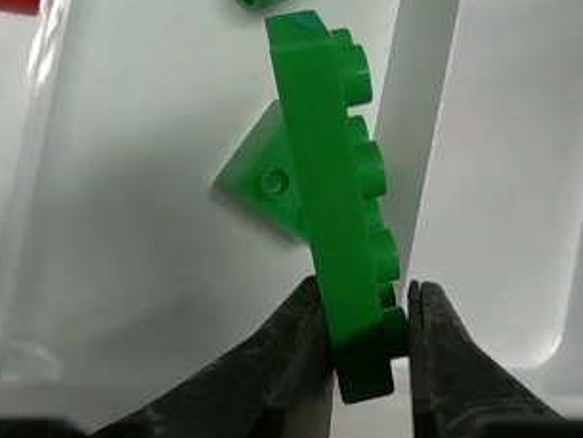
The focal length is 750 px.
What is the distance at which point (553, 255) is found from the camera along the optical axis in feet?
0.94

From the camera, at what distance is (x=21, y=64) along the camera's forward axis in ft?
0.67

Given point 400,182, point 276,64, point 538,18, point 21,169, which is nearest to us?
point 276,64

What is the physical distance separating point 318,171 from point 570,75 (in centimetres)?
19.4

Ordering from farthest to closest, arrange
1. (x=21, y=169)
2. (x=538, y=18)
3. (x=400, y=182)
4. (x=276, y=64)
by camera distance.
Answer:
(x=538, y=18), (x=400, y=182), (x=21, y=169), (x=276, y=64)

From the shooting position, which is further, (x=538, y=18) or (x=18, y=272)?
(x=538, y=18)

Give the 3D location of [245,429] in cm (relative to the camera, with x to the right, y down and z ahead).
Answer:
(-0.4, 2.1, 7.7)

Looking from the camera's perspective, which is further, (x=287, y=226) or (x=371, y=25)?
(x=371, y=25)

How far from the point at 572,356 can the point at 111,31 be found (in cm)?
20.5

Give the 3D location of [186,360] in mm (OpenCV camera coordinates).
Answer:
(-30, 42, 232)

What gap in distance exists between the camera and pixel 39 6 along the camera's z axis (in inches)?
7.76

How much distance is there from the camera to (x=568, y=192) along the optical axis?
28.6 centimetres

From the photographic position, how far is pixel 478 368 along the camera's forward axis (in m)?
0.09

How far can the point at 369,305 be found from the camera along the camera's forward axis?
0.13 meters

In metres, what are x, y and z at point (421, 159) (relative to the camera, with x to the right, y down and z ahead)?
(0.039, -0.018, 0.220)

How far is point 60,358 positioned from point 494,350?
0.504ft

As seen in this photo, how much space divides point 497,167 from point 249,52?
4.07 inches

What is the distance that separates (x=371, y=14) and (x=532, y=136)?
0.08m

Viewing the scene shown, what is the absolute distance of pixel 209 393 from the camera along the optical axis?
0.09 metres

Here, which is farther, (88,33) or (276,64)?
(88,33)

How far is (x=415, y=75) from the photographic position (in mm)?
229

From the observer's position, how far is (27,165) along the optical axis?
0.675 feet

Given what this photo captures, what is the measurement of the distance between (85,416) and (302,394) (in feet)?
0.48
